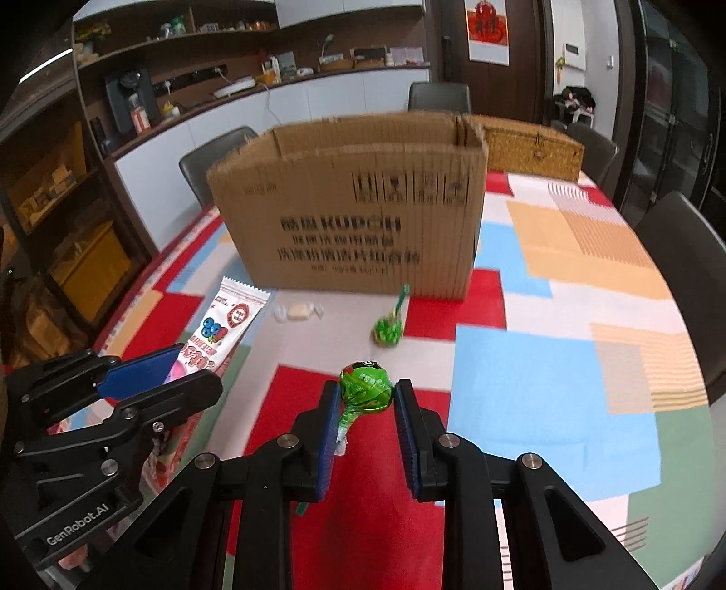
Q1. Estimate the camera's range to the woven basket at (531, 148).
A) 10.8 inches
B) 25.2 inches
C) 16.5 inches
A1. C) 16.5 inches

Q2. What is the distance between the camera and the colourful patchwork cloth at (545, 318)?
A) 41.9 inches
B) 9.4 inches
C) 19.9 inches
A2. B) 9.4 inches

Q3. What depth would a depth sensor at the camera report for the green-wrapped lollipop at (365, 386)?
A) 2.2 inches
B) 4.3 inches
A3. B) 4.3 inches

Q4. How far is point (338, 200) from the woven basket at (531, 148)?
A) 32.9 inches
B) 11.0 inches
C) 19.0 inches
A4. C) 19.0 inches

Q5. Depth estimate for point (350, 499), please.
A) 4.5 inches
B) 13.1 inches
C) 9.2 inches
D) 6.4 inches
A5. D) 6.4 inches

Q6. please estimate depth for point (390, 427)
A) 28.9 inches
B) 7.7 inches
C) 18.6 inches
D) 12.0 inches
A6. B) 7.7 inches

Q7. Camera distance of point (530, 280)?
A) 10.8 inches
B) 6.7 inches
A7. A) 10.8 inches

